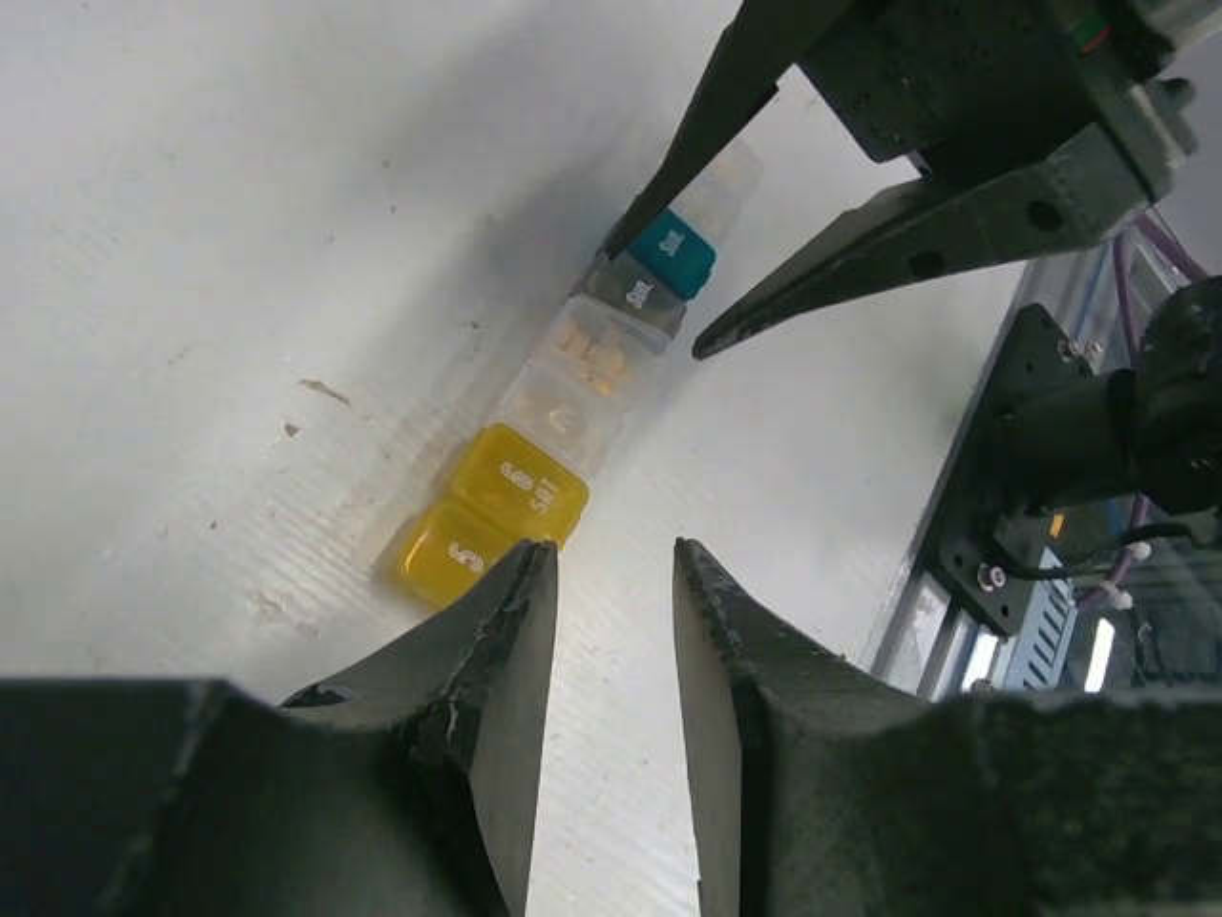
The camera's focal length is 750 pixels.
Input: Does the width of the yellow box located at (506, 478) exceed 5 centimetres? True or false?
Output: false
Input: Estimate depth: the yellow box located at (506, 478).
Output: 23.2 centimetres
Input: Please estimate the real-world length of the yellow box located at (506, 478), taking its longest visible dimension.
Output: 4.0 centimetres
